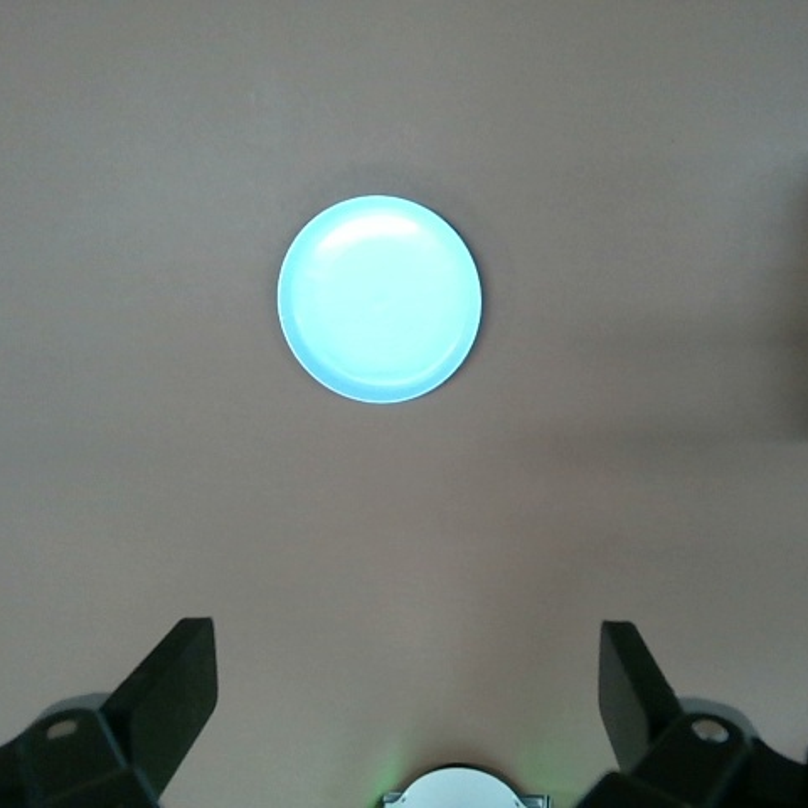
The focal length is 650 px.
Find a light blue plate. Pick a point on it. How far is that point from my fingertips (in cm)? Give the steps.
Where the fingertips would meet: pixel (407, 658), depth ~ 16.4 cm
Light blue plate: pixel (377, 281), depth ~ 59.5 cm
Forward = object depth - fingertip depth = 59.5 - 16.4 = 43.1 cm
Right of the fingertips ~ -5.4 cm
Down from the fingertips ~ -18.0 cm
Straight-line distance = sqrt(forward**2 + right**2 + down**2) = sqrt(43.1**2 + (-5.4)**2 + (-18.0)**2) = 47.0 cm
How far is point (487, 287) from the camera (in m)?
0.60
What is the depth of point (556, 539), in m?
0.65
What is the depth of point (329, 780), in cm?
73.8
